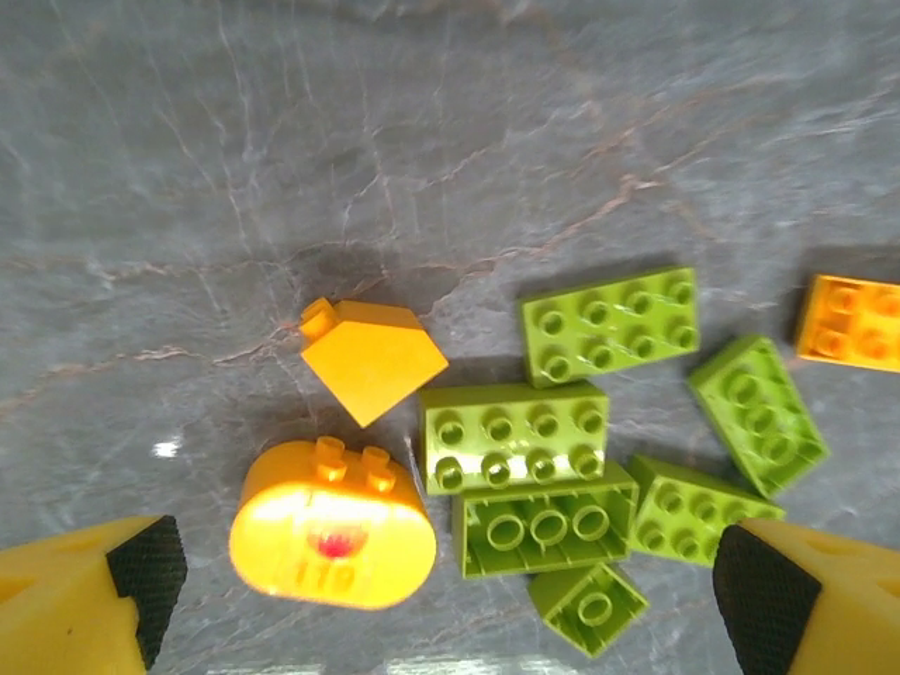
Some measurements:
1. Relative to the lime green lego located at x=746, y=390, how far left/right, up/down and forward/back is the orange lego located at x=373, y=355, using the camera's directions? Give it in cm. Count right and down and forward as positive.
[-13.6, -1.5, -5.6]
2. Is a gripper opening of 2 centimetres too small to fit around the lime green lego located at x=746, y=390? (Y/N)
Y
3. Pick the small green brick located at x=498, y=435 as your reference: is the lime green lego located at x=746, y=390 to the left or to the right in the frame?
right
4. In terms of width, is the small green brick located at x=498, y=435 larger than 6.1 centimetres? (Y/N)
N
